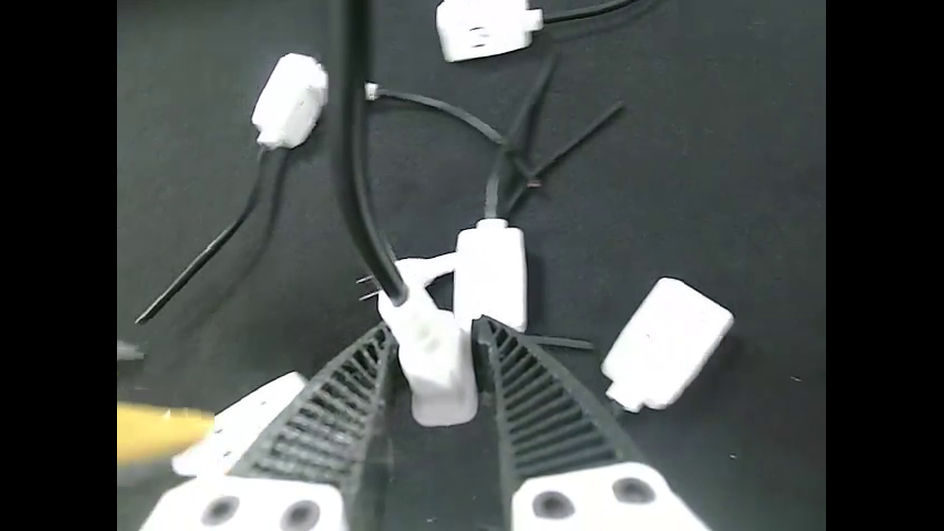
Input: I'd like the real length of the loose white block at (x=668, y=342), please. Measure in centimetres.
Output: Around 5.7 cm.
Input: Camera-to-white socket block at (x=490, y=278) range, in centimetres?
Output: Around 22.9 cm.
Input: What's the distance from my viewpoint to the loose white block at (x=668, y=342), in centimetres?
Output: Around 20.5 cm.
